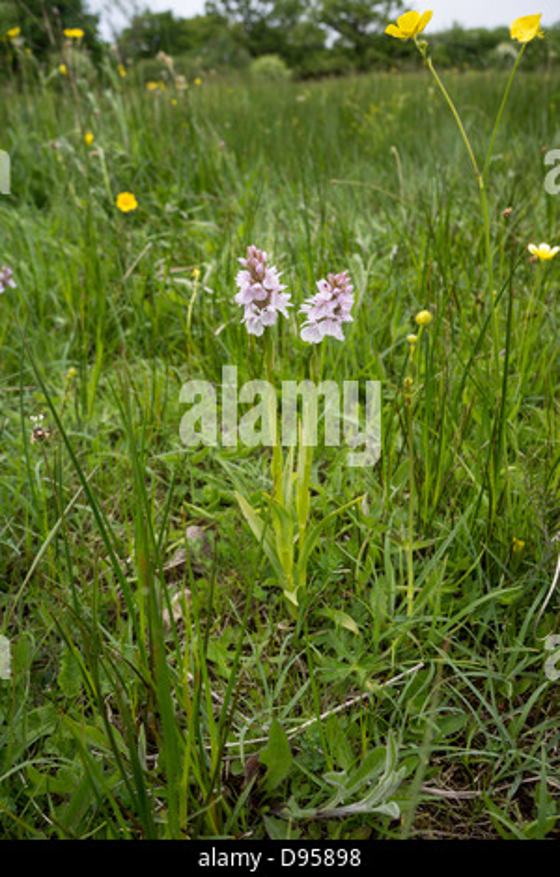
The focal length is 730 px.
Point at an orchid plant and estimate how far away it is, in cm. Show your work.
Pixel: (292, 467)
Edges: (262, 250), (295, 616)
Apparent size = sqrt((295 - 262)^2 + (616 - 250)^2) = 367 px
Real size ≈ 21.0 cm
Distance = focal length * real size / apparent size = 730 * 21.0 / 367 = 41.8 cm
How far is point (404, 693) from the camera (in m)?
0.391
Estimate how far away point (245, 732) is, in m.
0.389
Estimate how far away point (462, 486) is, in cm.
48.9
